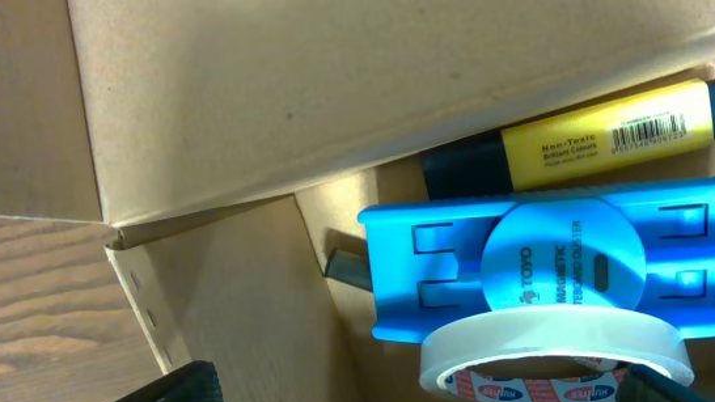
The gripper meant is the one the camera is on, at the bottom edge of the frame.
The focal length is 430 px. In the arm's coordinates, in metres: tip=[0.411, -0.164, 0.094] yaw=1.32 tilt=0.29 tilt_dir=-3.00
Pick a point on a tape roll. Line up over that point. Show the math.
Tape roll: at (555, 347)
Spot straight below the gripper: (432, 292)
Error right in the picture ≈ 0.037 m
Error up in the picture ≈ 0.000 m
Picture right, in the arm's axes = (cos(yaw), sin(yaw)) = (cos(1.32), sin(1.32)) = (0.248, 0.969)
Picture up, in the arm's axes = (-sin(yaw), cos(yaw)) = (-0.969, 0.248)
Move = error right × picture right + error up × picture up = 0.037 × (0.248, 0.969) + 0.000 × (-0.969, 0.248) = (0.009, 0.036) m
Target = tip + move = (0.411, -0.164) + (0.009, 0.036) = (0.420, -0.128) m
Distance to move = √(0.009² + 0.036²) = 0.037 m
Lined up to begin with (within 0.02 m)? 0.037 ≥ 0.02, so no
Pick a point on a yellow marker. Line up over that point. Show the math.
Yellow marker: at (608, 131)
Spot straight below the gripper: (432, 292)
Error right in the picture ≈ 0.062 m
Error up in the picture ≈ 0.060 m
Picture right, in the arm's axes = (cos(yaw), sin(yaw)) = (cos(1.32), sin(1.32)) = (0.248, 0.969)
Picture up, in the arm's axes = (-sin(yaw), cos(yaw)) = (-0.969, 0.248)
Move = error right × picture right + error up × picture up = 0.062 × (0.248, 0.969) + 0.060 × (-0.969, 0.248) = (-0.043, 0.075) m
Target = tip + move = (0.411, -0.164) + (-0.043, 0.075) = (0.368, -0.089) m
Distance to move = √((-0.043)² + 0.075²) = 0.086 m
Lined up to begin with (within 0.02 m)? 0.086 ≥ 0.02, so no
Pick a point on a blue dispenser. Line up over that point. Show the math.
Blue dispenser: at (583, 262)
Spot straight below the gripper: (432, 292)
Error right in the picture ≈ 0.049 m
Error up in the picture ≈ 0.018 m
Picture right, in the arm's axes = (cos(yaw), sin(yaw)) = (cos(1.32), sin(1.32)) = (0.248, 0.969)
Picture up, in the arm's axes = (-sin(yaw), cos(yaw)) = (-0.969, 0.248)
Move = error right × picture right + error up × picture up = 0.049 × (0.248, 0.969) + 0.018 × (-0.969, 0.248) = (-0.005, 0.052) m
Target = tip + move = (0.411, -0.164) + (-0.005, 0.052) = (0.406, -0.112) m
Distance to move = √((-0.005)² + 0.052²) = 0.052 m
Lined up to begin with (within 0.02 m)? 0.052 ≥ 0.02, so no
